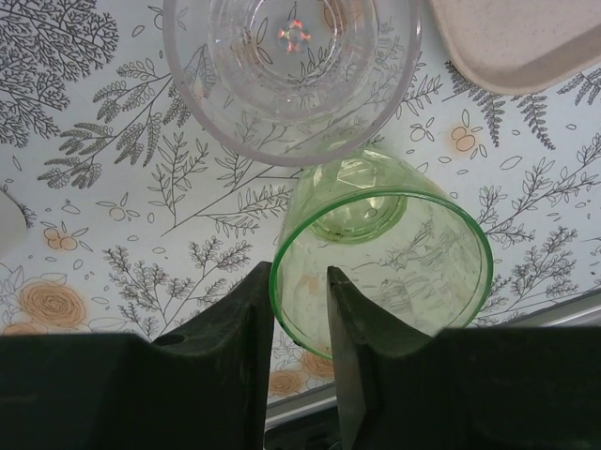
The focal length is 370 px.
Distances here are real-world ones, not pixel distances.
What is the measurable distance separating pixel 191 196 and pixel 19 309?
0.144 m

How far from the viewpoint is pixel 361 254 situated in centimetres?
20.0

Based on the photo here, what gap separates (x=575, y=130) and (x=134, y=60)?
205 mm

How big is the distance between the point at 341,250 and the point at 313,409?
0.152m

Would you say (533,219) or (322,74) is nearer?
(322,74)

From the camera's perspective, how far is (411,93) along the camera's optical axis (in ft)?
0.541

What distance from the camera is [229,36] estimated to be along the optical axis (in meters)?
0.152

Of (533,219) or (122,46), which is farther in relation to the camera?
(533,219)

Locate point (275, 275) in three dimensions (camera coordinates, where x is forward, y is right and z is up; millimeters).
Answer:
(119, -7, -16)

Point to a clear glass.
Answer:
[290,66]

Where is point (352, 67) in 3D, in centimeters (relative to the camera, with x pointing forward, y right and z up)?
(15.9, 2.4, 6.9)

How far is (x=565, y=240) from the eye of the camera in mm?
205

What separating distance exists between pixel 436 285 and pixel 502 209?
79 mm

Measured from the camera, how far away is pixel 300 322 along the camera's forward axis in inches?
5.35

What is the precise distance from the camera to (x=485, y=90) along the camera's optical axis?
0.152 meters

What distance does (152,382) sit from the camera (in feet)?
0.126

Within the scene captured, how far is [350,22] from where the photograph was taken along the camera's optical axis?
150 millimetres

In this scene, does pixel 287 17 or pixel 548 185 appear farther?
pixel 548 185
